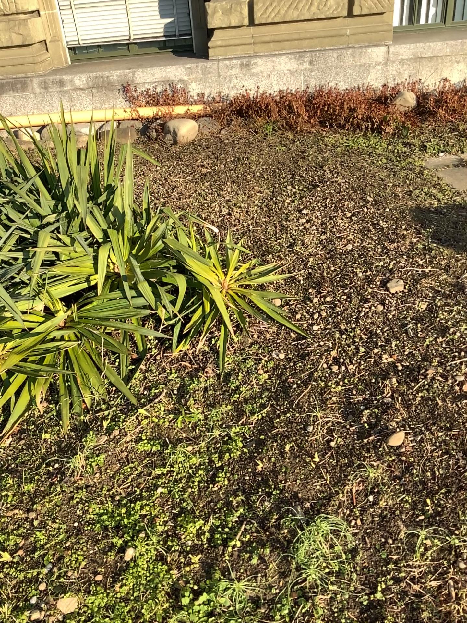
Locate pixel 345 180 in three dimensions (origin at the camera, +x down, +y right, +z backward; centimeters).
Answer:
(-90, 81, -371)

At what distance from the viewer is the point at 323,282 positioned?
2502 millimetres

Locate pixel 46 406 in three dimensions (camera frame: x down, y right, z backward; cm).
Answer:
(38, -69, -191)

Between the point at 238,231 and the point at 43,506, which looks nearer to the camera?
the point at 43,506

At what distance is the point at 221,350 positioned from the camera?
6.92ft

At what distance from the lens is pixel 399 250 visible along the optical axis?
274 centimetres

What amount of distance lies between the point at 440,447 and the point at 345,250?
140cm

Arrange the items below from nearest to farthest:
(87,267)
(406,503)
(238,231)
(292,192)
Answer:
(406,503) < (87,267) < (238,231) < (292,192)

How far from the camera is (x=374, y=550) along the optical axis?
1384 mm

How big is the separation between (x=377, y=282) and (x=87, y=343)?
136cm

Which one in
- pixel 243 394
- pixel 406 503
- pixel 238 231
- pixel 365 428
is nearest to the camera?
pixel 406 503

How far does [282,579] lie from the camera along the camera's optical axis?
135 centimetres

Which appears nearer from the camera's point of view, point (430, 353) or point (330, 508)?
point (330, 508)

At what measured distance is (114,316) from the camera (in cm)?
214

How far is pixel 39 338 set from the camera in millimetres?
2049

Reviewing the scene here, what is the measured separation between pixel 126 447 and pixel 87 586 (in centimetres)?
45

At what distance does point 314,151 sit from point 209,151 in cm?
91

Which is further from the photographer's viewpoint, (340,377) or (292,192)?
(292,192)

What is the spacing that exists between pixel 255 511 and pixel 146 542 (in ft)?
1.06

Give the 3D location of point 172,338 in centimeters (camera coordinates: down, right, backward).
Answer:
(14, -25, -215)

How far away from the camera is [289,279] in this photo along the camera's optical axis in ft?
8.36

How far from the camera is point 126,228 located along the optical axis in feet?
7.29

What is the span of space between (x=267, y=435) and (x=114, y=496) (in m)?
0.53
